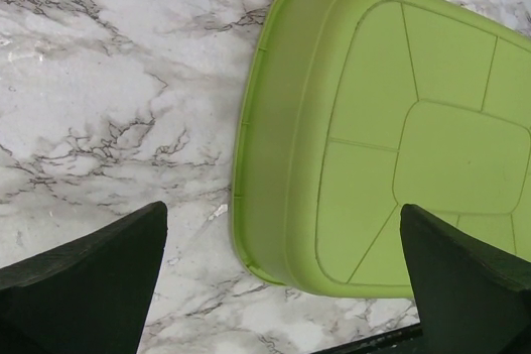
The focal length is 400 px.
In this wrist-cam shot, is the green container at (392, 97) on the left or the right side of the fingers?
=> Right
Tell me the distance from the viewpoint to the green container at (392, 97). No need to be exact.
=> Roughly 284 mm
